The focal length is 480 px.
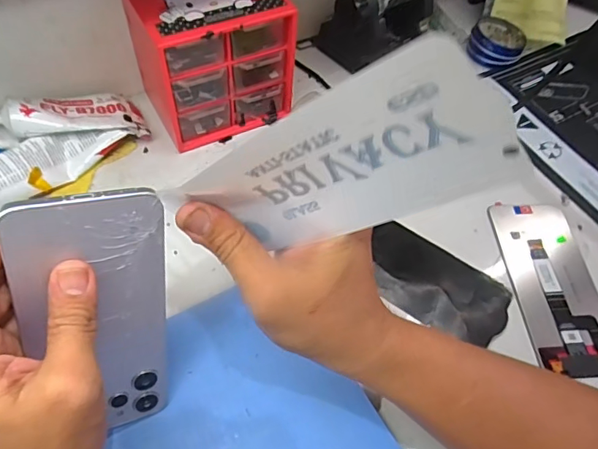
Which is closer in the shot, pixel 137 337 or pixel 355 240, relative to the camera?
pixel 355 240

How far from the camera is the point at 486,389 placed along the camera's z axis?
10.61 inches

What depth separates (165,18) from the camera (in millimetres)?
391

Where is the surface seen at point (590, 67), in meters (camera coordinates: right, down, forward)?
(0.337, -0.180, 0.563)

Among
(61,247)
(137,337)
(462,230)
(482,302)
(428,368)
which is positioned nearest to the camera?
(61,247)

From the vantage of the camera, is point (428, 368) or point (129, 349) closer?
point (428, 368)

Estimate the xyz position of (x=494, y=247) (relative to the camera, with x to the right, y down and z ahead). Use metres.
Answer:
(0.173, 0.021, 0.426)

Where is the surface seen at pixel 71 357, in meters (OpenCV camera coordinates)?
(-0.102, 0.060, 0.214)

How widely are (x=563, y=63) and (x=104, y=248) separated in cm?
56.6

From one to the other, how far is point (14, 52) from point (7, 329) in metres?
0.285

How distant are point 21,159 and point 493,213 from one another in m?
0.415

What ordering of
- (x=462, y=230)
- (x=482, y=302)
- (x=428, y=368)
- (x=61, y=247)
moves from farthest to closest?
(x=462, y=230), (x=482, y=302), (x=428, y=368), (x=61, y=247)

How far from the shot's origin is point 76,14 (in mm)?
430

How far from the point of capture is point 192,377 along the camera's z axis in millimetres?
342

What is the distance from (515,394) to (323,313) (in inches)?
5.08

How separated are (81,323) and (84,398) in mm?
38

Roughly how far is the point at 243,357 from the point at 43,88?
314 millimetres

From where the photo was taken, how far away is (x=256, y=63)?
43.5 cm

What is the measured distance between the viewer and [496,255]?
422 millimetres

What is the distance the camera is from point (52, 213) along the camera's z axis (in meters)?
0.227

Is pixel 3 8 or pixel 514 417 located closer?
pixel 514 417

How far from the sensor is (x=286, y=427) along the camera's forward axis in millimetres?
325

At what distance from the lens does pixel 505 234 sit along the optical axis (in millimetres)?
430
